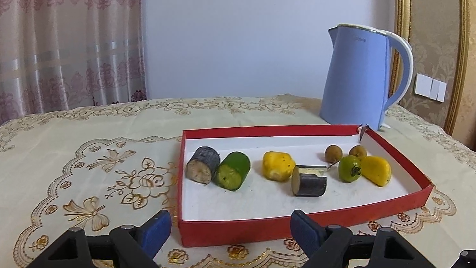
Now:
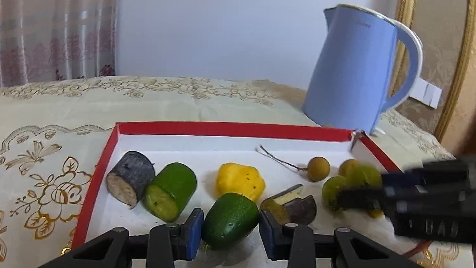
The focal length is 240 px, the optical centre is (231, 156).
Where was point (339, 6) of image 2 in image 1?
[340, 26]
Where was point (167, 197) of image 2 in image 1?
[234, 171]
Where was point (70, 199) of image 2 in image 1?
[155, 184]
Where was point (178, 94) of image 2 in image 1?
[218, 110]
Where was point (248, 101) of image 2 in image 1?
[275, 112]
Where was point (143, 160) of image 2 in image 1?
[213, 151]
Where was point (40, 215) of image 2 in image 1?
[133, 195]
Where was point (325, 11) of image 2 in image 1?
[329, 31]
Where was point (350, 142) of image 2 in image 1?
[358, 135]
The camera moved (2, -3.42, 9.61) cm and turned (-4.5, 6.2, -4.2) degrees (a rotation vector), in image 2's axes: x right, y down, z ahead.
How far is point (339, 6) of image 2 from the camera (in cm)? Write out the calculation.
In image 1: (340, 26)
Lens distortion: too large to triangulate
Depth ≈ 32.8 cm
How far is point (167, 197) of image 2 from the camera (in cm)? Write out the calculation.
In image 1: (234, 171)
Lens distortion: small
Without the rotation = (234, 171) rotated by (4.5, -6.2, 4.2) degrees = (208, 151)
Disparity in y = 151 - 197 = -46 px
Pixels from centre = 151 - 156 = -5 px
Depth = (focal length × move down - pixels from centre × move ahead) / disparity = (240 × (-3.42) - (-5) × 9.61) / (-46) = (-820.8 - (-48.05)) / (-46) = -772.75 / (-46) = 16.8 cm
